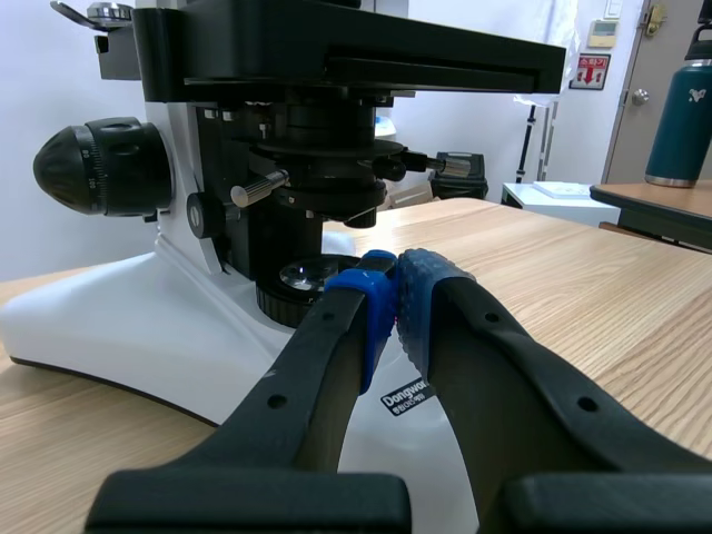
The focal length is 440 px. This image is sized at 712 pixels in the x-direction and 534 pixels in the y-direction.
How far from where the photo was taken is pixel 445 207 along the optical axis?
70.9 centimetres

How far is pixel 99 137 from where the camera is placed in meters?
0.222

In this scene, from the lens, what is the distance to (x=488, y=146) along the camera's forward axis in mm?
2057

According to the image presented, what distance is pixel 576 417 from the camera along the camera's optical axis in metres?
0.063

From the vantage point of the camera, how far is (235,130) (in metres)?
0.197

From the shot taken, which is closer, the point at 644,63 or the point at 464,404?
the point at 464,404

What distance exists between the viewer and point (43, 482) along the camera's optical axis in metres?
0.195

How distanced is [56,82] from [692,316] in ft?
4.403

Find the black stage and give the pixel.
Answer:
(367, 51)

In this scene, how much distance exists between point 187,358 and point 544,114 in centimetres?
221.1

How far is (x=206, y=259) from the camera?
0.768ft

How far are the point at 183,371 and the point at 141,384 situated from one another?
37 mm

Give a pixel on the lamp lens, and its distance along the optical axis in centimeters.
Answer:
(303, 275), 20.4 centimeters

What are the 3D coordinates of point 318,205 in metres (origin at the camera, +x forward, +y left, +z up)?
(0.173, 0.016, 0.028)

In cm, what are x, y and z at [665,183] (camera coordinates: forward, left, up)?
(90.2, -63.8, 19.2)

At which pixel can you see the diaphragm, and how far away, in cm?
(323, 151), 16.0 cm

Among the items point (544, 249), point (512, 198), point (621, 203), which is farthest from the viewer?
point (512, 198)

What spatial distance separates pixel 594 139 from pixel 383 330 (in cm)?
253.0

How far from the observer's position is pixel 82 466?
0.203 m

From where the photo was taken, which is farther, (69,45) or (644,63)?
(644,63)
